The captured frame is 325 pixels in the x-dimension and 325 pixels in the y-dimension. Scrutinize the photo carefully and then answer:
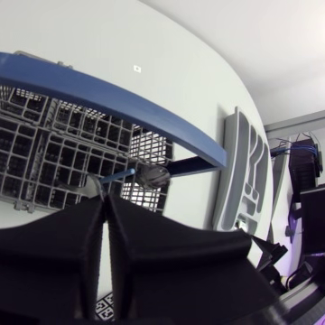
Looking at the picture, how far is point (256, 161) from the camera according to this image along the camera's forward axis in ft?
2.279

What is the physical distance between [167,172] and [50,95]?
0.163 meters

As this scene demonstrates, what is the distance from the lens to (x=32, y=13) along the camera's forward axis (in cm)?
25.2

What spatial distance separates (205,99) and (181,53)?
14.7 centimetres

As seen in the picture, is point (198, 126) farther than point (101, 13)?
Yes

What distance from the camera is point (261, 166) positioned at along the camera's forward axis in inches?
28.85

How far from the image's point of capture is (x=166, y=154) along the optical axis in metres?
0.262

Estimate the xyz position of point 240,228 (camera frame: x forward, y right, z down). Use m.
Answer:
(0.608, 0.263, 0.211)

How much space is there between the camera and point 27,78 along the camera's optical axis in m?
0.078

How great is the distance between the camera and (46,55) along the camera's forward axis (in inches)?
10.75

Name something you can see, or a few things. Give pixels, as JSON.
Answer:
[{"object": "basket", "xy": [20, 163]}]

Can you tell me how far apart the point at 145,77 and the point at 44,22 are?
243 mm

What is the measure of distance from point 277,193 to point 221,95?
711mm

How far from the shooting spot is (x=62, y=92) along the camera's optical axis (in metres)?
0.088

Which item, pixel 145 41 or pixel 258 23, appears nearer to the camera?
pixel 145 41

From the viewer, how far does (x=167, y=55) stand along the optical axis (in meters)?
0.481

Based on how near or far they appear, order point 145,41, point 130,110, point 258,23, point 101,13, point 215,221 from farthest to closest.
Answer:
point 258,23, point 215,221, point 145,41, point 101,13, point 130,110

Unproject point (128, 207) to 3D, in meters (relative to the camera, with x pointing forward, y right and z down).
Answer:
(0.082, -0.013, 0.018)
